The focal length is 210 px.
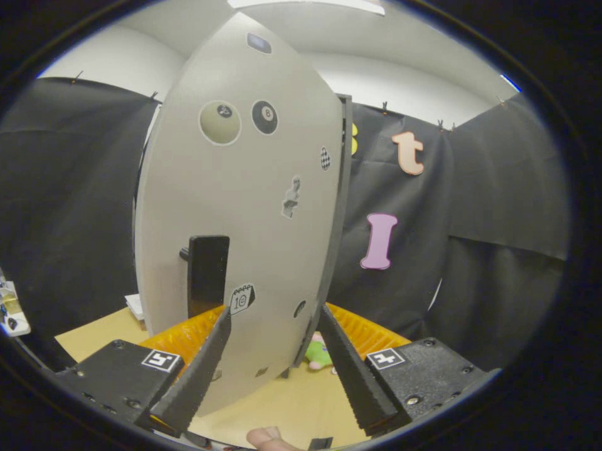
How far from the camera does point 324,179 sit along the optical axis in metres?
0.361

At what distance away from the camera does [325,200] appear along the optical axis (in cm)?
37.9

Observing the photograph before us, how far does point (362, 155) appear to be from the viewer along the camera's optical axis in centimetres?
94.3

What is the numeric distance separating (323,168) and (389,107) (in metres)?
1.006

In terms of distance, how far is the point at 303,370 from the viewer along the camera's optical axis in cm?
54.9

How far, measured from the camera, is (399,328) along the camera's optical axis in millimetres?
942

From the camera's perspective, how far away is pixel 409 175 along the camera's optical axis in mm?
913

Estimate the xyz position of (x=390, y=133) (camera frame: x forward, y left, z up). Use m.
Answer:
(0.910, -0.495, 0.552)

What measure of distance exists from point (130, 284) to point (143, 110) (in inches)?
52.29

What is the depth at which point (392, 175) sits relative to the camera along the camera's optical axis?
92.8 cm

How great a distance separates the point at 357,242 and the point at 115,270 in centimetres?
140.9

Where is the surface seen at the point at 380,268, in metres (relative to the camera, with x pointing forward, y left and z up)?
(0.959, -0.405, -0.239)

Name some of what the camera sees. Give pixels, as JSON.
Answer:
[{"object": "shoe cabinet door", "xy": [244, 207]}, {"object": "wooden table", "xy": [275, 395]}]

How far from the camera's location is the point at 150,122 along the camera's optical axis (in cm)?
89.6

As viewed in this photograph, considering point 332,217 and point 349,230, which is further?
point 349,230

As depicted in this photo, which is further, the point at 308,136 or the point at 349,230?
the point at 349,230

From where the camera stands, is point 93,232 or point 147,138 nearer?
point 93,232

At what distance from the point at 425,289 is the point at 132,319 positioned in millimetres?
1467
